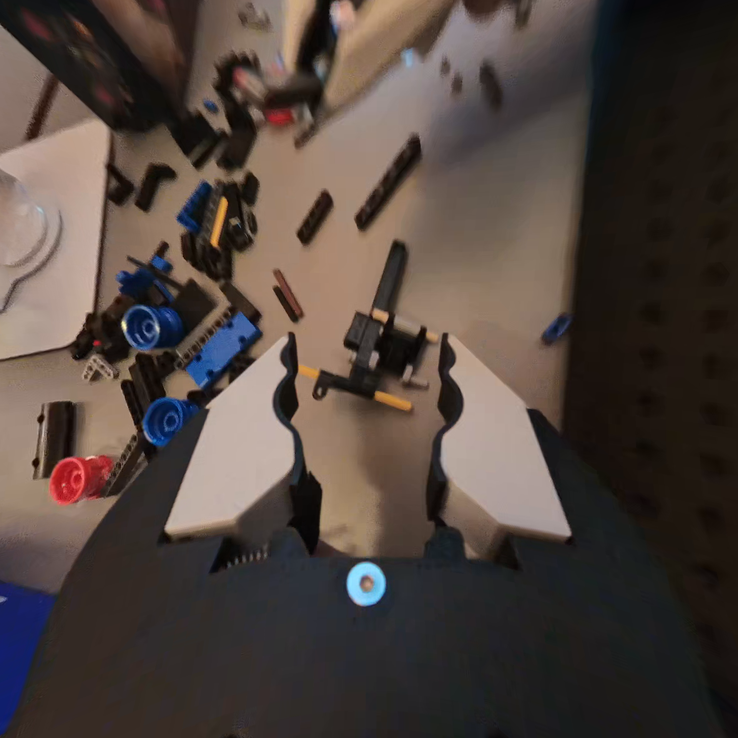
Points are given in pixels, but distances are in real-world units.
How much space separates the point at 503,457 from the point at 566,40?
28.5 centimetres

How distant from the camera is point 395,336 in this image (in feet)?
0.574

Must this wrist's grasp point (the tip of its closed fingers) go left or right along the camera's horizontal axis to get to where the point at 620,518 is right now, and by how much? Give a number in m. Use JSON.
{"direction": "right", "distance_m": 0.051}

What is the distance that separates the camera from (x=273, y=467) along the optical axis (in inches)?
2.86

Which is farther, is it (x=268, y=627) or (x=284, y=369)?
(x=284, y=369)

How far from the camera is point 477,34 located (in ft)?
0.719

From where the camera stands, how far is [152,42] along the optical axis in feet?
0.797

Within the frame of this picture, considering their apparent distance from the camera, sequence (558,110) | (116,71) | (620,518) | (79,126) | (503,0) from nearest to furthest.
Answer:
(620,518) < (503,0) < (558,110) < (116,71) < (79,126)

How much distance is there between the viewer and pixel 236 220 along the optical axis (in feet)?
0.752

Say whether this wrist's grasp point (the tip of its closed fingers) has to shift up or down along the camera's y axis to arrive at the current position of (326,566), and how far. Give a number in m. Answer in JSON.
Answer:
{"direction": "down", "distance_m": 0.048}

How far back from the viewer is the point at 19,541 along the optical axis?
233 millimetres

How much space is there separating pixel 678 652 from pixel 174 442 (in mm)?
104

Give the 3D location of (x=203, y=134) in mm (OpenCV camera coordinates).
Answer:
(-139, -197, 260)

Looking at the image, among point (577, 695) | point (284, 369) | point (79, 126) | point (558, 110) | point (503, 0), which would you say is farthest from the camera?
point (79, 126)

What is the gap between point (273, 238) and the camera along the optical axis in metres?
0.228

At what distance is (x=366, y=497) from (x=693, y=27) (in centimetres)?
30.9

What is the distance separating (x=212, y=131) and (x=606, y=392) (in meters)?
0.340

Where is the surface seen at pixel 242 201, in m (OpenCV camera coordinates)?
(-0.098, -0.130, 0.240)

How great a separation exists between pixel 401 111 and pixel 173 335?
229mm

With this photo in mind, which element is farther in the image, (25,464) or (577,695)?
(25,464)

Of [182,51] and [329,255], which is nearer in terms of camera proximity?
[329,255]

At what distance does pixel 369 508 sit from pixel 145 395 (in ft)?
0.574

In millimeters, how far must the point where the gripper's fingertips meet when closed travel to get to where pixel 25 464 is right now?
301

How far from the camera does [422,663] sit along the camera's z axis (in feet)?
0.135

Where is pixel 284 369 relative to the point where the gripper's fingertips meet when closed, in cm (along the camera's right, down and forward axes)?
(-2.9, 1.6, -4.5)

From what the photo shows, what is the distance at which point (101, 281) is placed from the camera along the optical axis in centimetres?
26.1

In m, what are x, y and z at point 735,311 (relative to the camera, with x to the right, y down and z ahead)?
(0.162, -0.025, 0.136)
